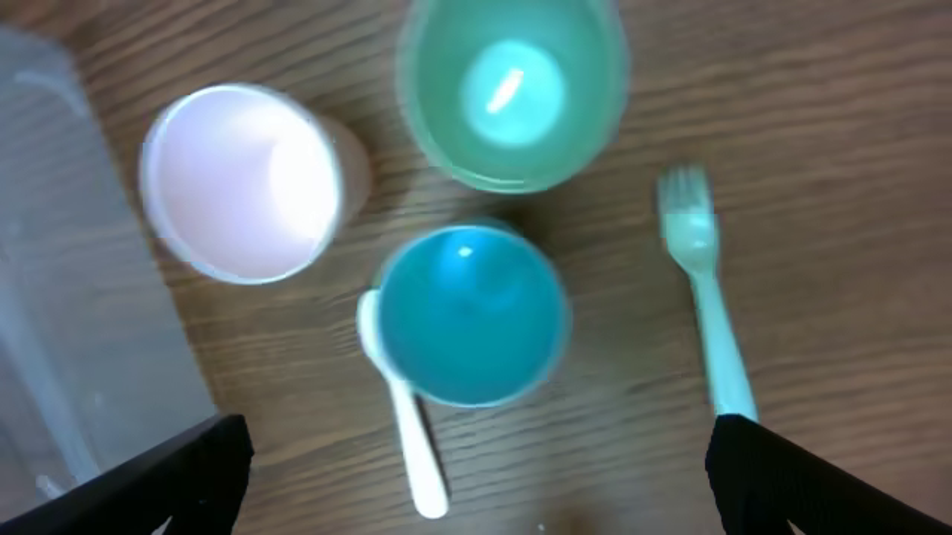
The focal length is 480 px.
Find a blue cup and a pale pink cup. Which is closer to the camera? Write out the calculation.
Blue cup: pixel (470, 321), depth ≈ 20.8 cm
Pale pink cup: pixel (256, 170), depth ≈ 23.0 cm
Compare the depths: 20.8 < 23.0
Closer to the camera: blue cup
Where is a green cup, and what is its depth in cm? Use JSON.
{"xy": [513, 64], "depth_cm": 23.7}
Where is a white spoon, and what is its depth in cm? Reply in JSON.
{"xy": [427, 489], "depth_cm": 30.4}
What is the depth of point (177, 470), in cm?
7.3
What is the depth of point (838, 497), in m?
0.062
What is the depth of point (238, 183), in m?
0.211
